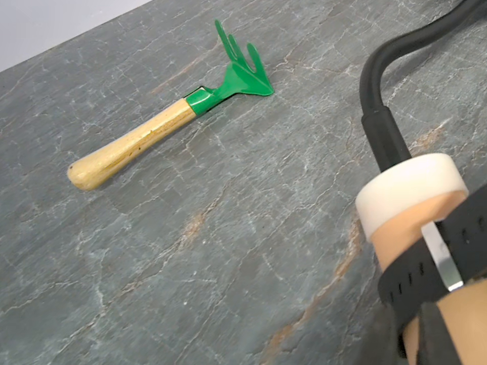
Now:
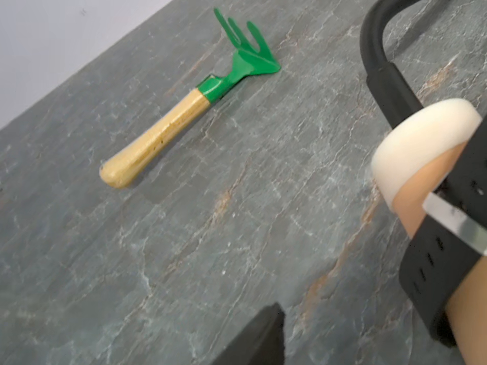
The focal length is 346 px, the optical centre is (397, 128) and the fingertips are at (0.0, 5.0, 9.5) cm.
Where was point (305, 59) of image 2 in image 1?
[299, 88]
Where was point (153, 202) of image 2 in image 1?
[119, 210]
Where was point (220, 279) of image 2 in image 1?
[180, 310]
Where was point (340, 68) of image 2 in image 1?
[333, 107]
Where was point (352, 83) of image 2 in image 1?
[344, 125]
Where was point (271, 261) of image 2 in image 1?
[236, 300]
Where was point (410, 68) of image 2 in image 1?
[403, 122]
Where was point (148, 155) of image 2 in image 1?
[122, 160]
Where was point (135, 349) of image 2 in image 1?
out of view
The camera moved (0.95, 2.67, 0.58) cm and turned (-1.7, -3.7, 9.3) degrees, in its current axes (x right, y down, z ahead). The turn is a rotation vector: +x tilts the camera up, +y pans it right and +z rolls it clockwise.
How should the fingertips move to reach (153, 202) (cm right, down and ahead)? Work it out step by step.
Match in image 1: (119, 210)
Lens distortion: small
With the camera's turn undone = (119, 210) rotated by (1.7, 3.7, -9.3) degrees = (171, 235)
Disparity in y = 235 - 202 = 33 px
Pixels from centre = 235 - 128 = 107 px
Depth = (focal length * move down - pixels from centre * move ahead) / disparity = (346 * 2.67 - 107 * 0.58) / 33 = (923.82 - 62.06) / 33 = 861.76 / 33 = 26.1 cm
Right of the camera ≈ -18.5 cm
Down from the camera ≈ 5.3 cm
Offset = (right, down, depth) - fingertips = (-18.5, 5.3, 26.1) - (0.0, 5.0, 9.5) = (-18.5, 0.3, 16.6) cm
Between the fingers? no
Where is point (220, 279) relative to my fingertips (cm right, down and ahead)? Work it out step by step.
Match in image 1: (180, 310)
Lens distortion: small
With the camera's turn undone = (180, 310) rotated by (1.7, 3.7, -9.3) degrees = (242, 320)
Disparity in y = 320 - 279 = 41 px
Pixels from centre = 320 - 128 = 192 px
Depth = (focal length * move down - pixels from centre * move ahead) / disparity = (346 * 2.67 - 192 * 0.58) / 41 = (923.82 - 111.36) / 41 = 812.46 / 41 = 19.8 cm
Right of the camera ≈ -10.2 cm
Down from the camera ≈ 8.1 cm
Offset = (right, down, depth) - fingertips = (-10.2, 8.1, 19.8) - (0.0, 5.0, 9.5) = (-10.2, 3.1, 10.3) cm
Between the fingers? no
